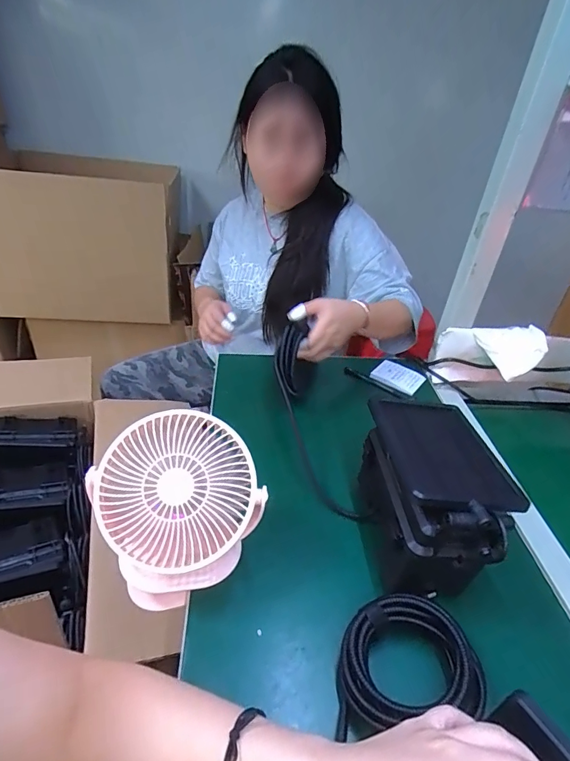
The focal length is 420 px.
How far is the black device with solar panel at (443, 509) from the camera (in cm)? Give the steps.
Edges: (443, 404), (443, 595)
True span ~ 21.2 cm
Span in pixels = 595 - 404 = 191 px
Distance = focal length * true span / span in pixels = 420 * 21.2 / 191 = 46.6 cm
